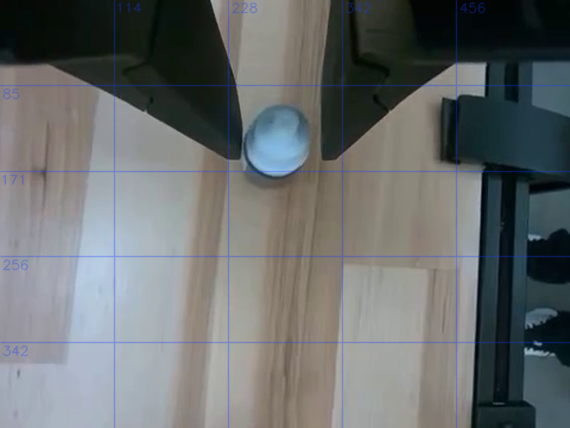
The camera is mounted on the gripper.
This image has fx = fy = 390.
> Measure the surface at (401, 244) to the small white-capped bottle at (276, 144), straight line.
It comes to 67mm.
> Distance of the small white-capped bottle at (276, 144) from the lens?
Its depth is about 103mm.
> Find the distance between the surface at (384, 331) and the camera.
I'd say 138mm.
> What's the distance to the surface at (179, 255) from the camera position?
It's roughly 132mm from the lens.
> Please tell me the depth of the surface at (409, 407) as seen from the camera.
Around 138mm.
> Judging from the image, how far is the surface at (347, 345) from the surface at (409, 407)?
The distance is about 33mm.
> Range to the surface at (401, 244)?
The surface at (401, 244) sits about 141mm away.
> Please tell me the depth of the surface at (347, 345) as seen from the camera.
Its depth is about 137mm.
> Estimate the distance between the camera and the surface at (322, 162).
Approximately 140mm.
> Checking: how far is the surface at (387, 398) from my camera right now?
I'd estimate 137mm.
